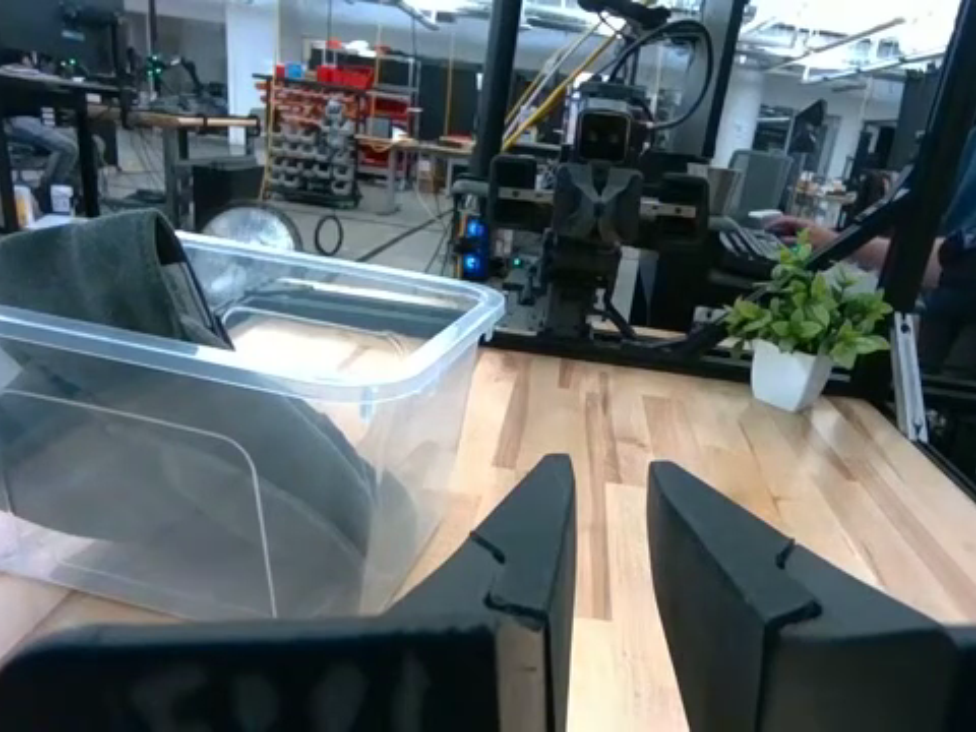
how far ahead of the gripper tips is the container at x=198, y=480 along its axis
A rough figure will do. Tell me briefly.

Around 16 centimetres forward.

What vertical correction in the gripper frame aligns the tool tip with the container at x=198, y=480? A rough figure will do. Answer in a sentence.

Go 9 centimetres down.

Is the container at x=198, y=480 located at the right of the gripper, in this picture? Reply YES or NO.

NO.

